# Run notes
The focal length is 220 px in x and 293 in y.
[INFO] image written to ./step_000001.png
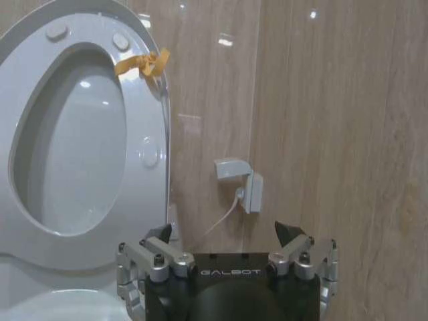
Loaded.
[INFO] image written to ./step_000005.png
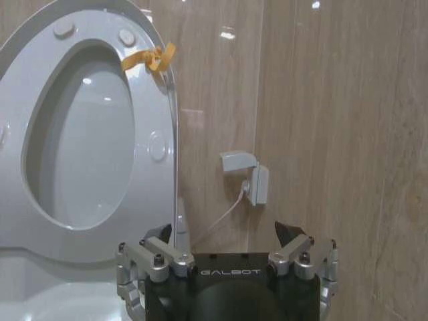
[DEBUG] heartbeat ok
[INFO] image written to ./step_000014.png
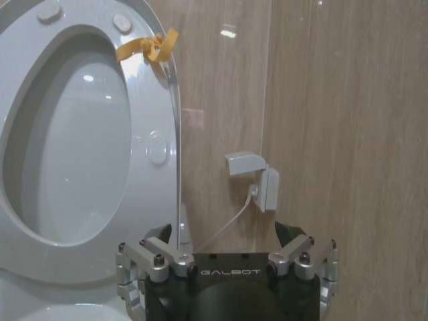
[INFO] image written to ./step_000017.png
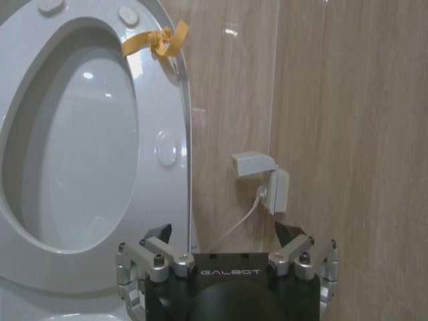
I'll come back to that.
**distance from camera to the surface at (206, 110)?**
69.2 centimetres

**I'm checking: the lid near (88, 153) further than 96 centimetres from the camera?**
no

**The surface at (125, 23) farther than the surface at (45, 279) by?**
5.6 centimetres

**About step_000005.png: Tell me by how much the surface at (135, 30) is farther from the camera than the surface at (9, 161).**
9.8 centimetres

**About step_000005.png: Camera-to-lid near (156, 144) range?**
43.3 centimetres

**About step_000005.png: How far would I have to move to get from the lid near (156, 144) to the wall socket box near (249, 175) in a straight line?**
40.0 centimetres

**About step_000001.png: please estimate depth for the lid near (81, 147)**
46.9 centimetres

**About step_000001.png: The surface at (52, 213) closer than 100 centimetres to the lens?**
yes

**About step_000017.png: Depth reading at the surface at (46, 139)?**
37.4 centimetres

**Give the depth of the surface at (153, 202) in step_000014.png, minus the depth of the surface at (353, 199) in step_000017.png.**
-5.5 centimetres

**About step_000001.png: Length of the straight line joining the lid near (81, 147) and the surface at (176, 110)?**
35.7 centimetres

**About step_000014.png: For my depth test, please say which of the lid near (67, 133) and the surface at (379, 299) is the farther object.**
the lid near (67, 133)

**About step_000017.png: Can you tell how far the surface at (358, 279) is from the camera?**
39.2 centimetres

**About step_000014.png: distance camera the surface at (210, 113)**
72.0 centimetres

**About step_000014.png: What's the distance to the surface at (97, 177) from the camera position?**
41.5 centimetres

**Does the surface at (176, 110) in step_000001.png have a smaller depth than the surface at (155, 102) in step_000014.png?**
no

